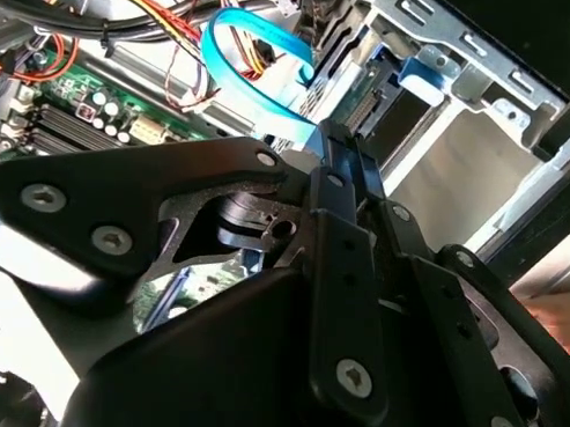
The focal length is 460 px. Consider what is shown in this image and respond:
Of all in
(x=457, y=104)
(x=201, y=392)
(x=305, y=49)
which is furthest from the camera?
(x=305, y=49)

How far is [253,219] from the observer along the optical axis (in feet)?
0.37

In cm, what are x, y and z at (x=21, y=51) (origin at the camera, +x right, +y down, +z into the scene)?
(-15.9, -9.8, 27.6)

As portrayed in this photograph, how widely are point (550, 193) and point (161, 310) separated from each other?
0.33 m

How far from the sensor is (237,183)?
10.3 cm

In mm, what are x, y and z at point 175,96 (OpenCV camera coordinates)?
(-76, -81, 315)

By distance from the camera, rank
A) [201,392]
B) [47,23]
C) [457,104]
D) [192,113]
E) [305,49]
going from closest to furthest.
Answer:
[201,392]
[457,104]
[305,49]
[47,23]
[192,113]

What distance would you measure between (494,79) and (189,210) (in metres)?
0.11

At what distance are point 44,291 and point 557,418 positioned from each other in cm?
9.5

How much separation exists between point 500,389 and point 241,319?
0.04 metres

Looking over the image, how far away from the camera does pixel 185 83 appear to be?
0.31 meters

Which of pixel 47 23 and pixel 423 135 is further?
pixel 47 23

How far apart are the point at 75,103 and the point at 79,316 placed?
0.898 feet

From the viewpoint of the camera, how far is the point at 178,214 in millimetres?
95

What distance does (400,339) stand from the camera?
0.09m

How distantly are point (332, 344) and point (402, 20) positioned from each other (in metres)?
0.11

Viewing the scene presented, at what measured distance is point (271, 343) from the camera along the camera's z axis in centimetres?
7.5

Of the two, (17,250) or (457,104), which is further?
(457,104)

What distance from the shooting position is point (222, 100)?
0.32 metres

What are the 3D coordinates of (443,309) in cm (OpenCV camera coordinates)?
(3.1, 1.9, 8.9)

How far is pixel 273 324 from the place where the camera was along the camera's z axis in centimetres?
7.9

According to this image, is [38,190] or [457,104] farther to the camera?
[457,104]

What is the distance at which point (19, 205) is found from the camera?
0.07 m
